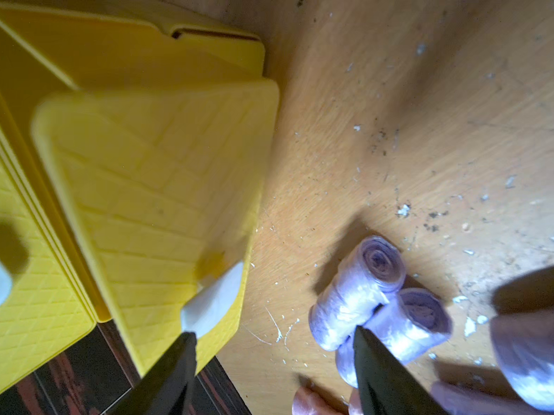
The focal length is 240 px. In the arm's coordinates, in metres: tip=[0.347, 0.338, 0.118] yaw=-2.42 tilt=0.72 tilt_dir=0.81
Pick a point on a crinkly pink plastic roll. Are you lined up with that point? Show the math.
Crinkly pink plastic roll: at (369, 278)
Where the gripper would land if it went straight down: (375, 223)
Offset right in the picture ≈ 0.014 m (measured parallel to the ground, though from here the point appears left of the landing spot)
Offset up in the picture ≈ -0.015 m
Picture right, in the arm's axes = (cos(yaw), sin(yaw)) = (cos(-2.42), sin(-2.42)) = (-0.751, -0.661)
Picture up, in the arm's axes = (-sin(yaw), cos(yaw)) = (0.661, -0.751)
Move = offset right · picture right + offset up · picture up = 0.014 · (-0.751, -0.661) + (-0.015) · (0.661, -0.751) = (-0.020, 0.002) m
New position = tip + move = (0.347, 0.338) + (-0.020, 0.002) = (0.327, 0.340) m
Distance to move = √((-0.020)² + 0.002²) = 0.02010 m
Lined up (within 0.02 m)? 0.02010 ≥ 0.02, so no
